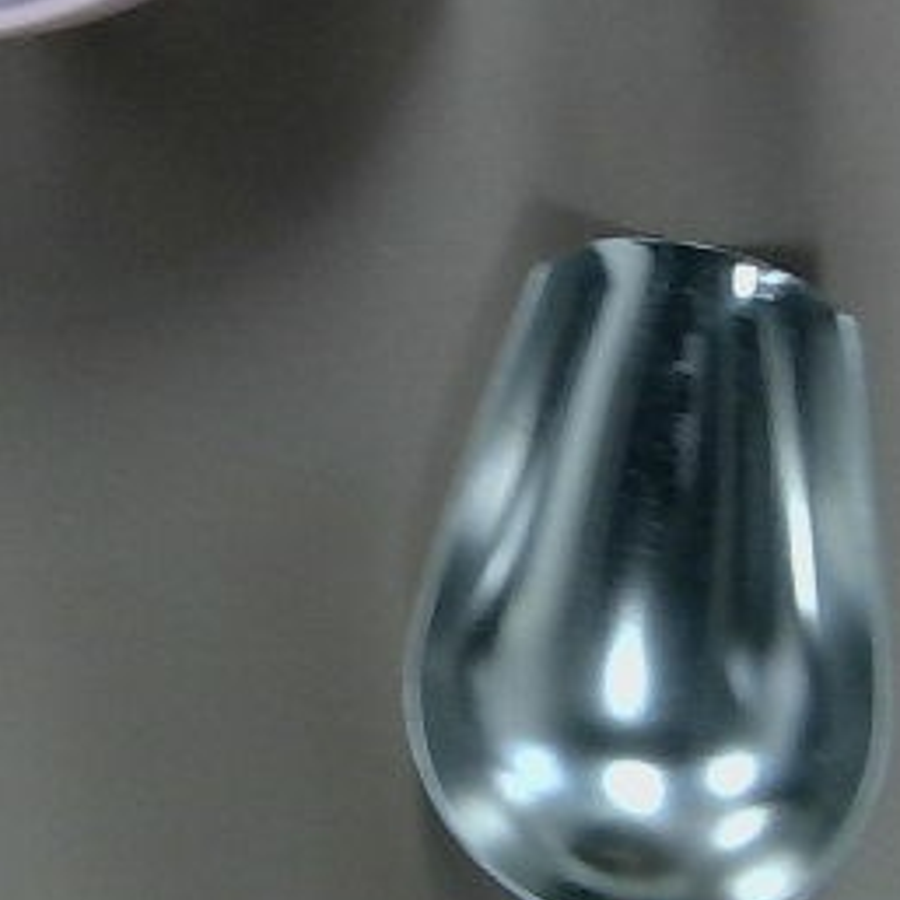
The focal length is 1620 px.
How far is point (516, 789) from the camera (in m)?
0.331
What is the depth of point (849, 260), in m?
0.366
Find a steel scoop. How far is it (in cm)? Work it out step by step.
Pixel: (649, 593)
Edges: (407, 703), (887, 703)
Apparent size = 887 - 407 = 480 px
Actual size: about 9.9 cm
Distance = focal length * actual size / apparent size = 1620 * 9.9 / 480 = 33.4 cm
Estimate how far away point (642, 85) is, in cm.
36.4
